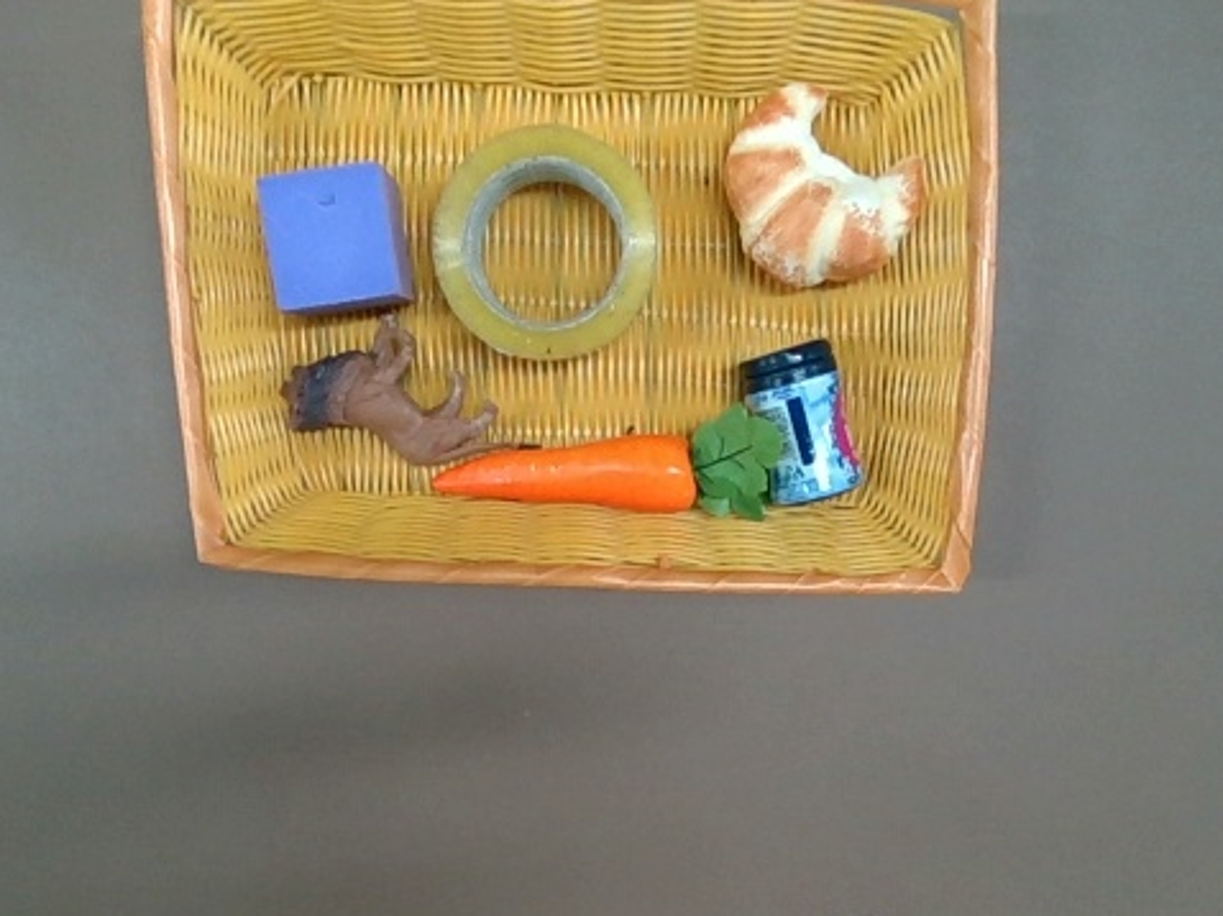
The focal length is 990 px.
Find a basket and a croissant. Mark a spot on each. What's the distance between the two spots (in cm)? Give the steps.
Basket: at (287, 67), depth ~ 50.0 cm
Croissant: at (822, 221), depth ~ 47.6 cm
Gap across the image ~ 28.0 cm
Depth gap = 50.0 - 47.6 = 2.4 cm
Total distance = sqrt(gap across the image**2 + depth gap**2) = sqrt(28.0**2 + 2.4**2) = 28.1 cm
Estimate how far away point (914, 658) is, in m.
0.56
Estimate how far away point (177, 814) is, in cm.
59.1
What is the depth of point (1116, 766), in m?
0.57
